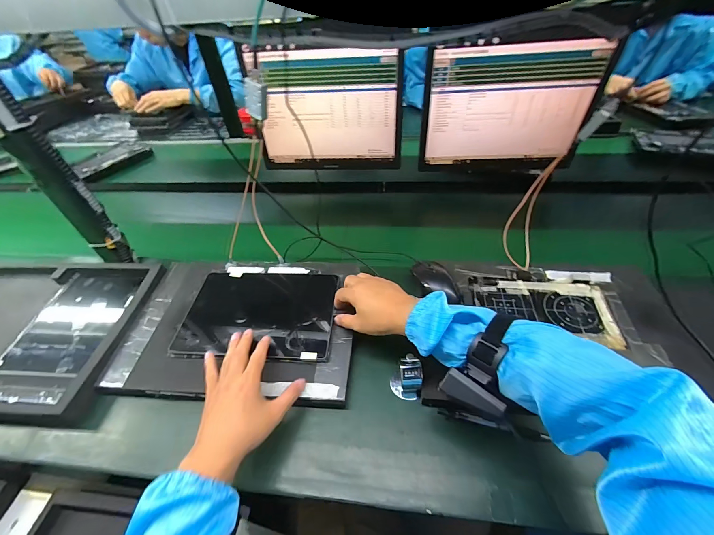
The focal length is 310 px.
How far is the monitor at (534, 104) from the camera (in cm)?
69.6
